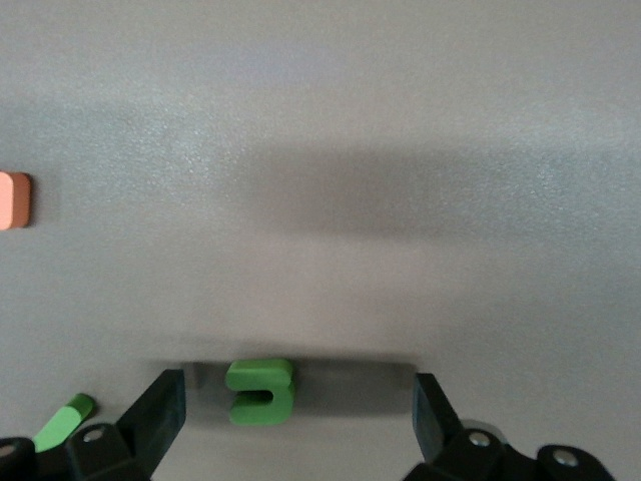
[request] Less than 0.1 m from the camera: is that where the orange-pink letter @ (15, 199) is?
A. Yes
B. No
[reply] B.
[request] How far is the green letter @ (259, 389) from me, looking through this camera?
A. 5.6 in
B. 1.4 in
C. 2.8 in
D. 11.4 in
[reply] A.
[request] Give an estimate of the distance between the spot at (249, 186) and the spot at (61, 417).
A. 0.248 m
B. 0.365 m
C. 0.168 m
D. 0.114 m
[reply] D.
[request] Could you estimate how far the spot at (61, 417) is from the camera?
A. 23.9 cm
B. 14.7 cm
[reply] B.
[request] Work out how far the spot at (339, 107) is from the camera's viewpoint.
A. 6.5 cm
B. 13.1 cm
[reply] B.
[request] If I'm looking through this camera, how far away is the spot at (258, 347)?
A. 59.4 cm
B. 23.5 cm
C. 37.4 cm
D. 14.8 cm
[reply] D.
